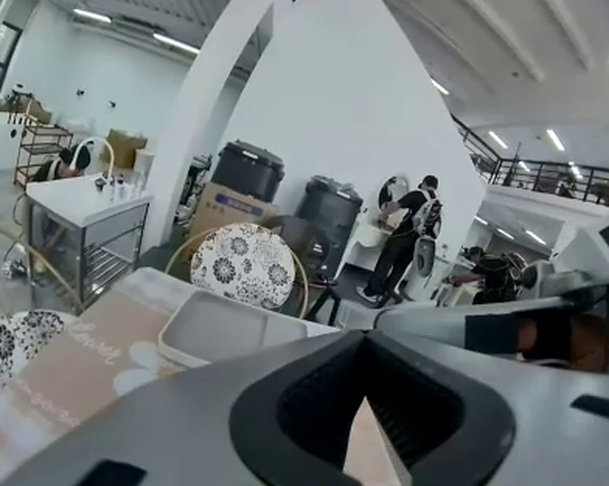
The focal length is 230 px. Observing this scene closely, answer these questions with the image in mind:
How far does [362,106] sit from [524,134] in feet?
19.475

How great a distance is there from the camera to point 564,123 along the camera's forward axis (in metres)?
2.806

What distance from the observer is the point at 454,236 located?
10.643 ft

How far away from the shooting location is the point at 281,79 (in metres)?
2.244

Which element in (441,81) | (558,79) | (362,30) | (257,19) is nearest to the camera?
(257,19)

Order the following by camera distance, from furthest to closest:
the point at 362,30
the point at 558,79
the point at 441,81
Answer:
the point at 441,81 > the point at 558,79 > the point at 362,30

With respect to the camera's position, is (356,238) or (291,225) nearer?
(291,225)

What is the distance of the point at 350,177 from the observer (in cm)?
270.5

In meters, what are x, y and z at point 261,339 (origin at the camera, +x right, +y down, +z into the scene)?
(-0.102, 0.219, 0.534)

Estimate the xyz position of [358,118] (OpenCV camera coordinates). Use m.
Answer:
(0.585, -1.461, 2.472)

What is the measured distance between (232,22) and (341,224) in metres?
1.908

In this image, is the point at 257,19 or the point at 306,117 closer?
the point at 257,19

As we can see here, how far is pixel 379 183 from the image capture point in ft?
9.147

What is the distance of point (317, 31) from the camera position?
2.066 meters

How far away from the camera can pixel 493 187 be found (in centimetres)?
436.6

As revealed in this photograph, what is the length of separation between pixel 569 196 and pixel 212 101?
21.055ft

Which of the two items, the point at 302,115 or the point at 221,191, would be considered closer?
the point at 221,191

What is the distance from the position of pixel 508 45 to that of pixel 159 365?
22.836 ft

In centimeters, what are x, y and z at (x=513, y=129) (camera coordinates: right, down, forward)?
(564.0, -310.7, 439.6)

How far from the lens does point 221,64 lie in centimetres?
145.5

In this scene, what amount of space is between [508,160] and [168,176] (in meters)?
6.744

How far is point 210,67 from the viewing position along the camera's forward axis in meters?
1.453

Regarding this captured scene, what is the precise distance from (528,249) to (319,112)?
6.869m
